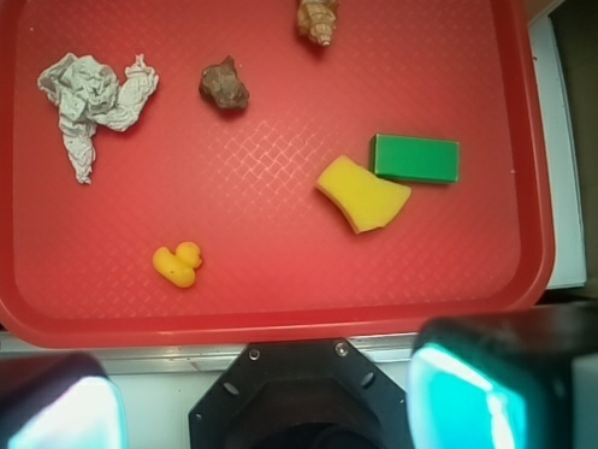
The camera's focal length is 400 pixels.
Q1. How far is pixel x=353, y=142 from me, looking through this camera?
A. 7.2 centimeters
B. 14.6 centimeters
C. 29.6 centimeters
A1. C.

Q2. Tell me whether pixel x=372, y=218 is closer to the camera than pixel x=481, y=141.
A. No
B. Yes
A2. B.

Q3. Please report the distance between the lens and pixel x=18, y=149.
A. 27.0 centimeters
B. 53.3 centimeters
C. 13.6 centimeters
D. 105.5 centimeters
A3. A.

